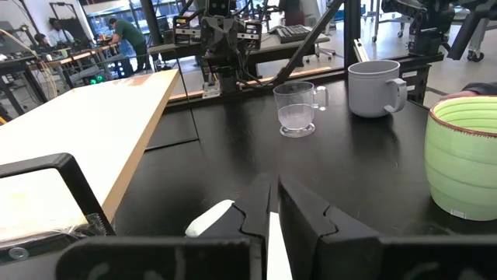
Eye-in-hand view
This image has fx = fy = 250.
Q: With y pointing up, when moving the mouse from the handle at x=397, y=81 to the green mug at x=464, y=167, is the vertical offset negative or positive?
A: negative
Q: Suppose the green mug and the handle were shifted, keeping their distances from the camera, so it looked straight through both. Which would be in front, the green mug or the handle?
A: the green mug
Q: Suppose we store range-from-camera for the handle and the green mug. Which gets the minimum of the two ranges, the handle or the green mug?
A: the green mug
